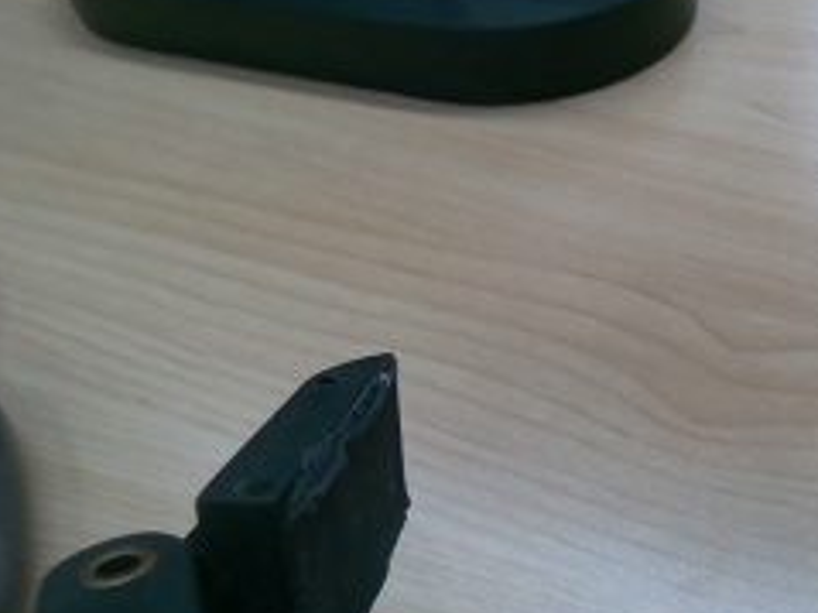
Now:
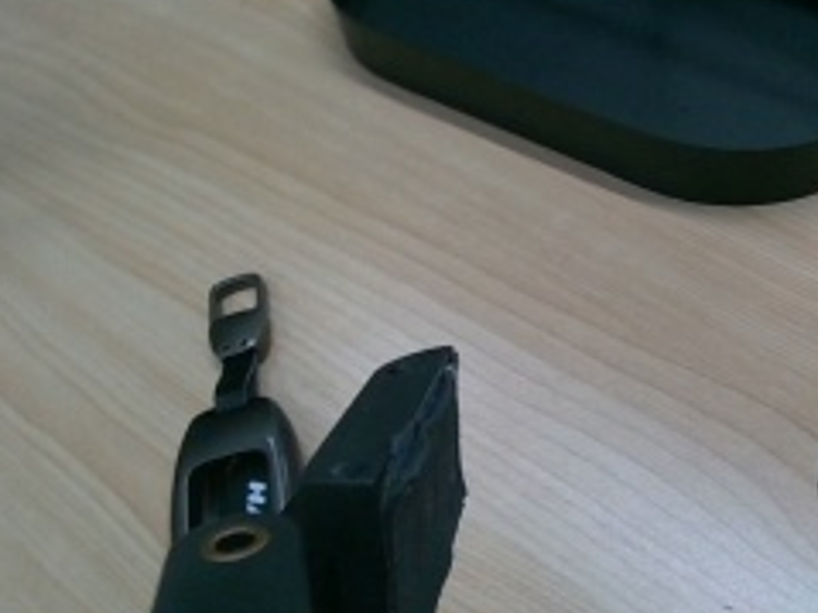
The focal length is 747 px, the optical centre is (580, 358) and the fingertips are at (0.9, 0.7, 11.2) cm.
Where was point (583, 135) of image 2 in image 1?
[358, 51]
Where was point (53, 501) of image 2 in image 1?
out of view
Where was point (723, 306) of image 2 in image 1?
[541, 195]
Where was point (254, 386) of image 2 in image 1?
out of view
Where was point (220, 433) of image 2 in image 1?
out of view
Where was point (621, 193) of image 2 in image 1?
[412, 110]
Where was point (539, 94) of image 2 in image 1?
[299, 10]
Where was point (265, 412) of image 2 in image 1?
out of view
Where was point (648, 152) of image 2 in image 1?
[438, 54]
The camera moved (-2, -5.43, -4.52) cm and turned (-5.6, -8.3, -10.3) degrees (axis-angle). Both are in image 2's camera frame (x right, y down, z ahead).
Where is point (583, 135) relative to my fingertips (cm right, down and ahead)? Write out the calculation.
Same point in image 1: (358, 51)
Lens distortion: small
Corrected for the turn = (358, 51) rotated by (5.6, 8.3, 10.3) degrees = (529, -55)
Disparity in y = -55 - 135 = -190 px
Pixels from centre = -55 - 358 = -413 px
Depth = (focal length · move down - pixels from centre · move ahead) / disparity = (747 · (-5.43) - (-413) · (-4.52)) / (-190) = (-4056.21 - 1866.76) / (-190) = -5922.97 / (-190) = 31.2 cm
Right of the camera = (x - centre x) · depth / focal length = (583 - 580) · 31.2 / 747 = 0.1 cm
Down from the camera = (y - centre y) · depth / focal length = (135 - 358) · 31.2 / 747 = -9.3 cm
Offset = (right, down, depth) - fingertips = (0.1, -9.3, 31.2) - (0.9, 0.7, 11.2) = (-0.8, -10.0, 20.0) cm
If I closed now, would that point be between the fingertips? no
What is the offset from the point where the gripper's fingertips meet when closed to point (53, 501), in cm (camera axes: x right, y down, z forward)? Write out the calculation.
Same point in image 1: out of view, so can't triangulate
Depth by eye ≈ 24.9 cm
Right of the camera ≈ -17.8 cm
Down from the camera ≈ 4.8 cm
Offset = (right, down, depth) - fingertips = (-17.8, 4.8, 24.9) - (0.9, 0.7, 11.2) = (-18.7, 4.1, 13.7) cm
If I closed now, would that point be between the fingertips? no
